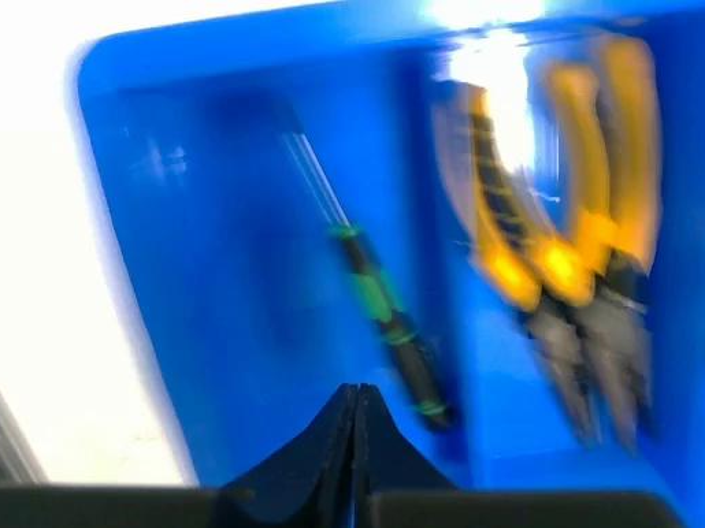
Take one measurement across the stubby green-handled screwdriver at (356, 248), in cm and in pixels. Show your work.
Physical size ≈ 15.2 cm
Opposite edges: (284, 104), (447, 429)
Size in the image = √((447 − 284)² + (429 − 104)²) = 364 px
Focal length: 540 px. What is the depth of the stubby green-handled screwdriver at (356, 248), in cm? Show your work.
Distance = focal length × physical size / size in the image = 540 × 15.2 / 364 = 22.5 cm
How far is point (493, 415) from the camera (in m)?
0.253
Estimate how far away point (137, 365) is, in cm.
23.6
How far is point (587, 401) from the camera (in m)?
0.244
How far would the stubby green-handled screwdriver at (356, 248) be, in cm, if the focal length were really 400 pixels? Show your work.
Distance = focal length × physical size / size in the image = 400 × 15.2 / 364 = 16.7 cm
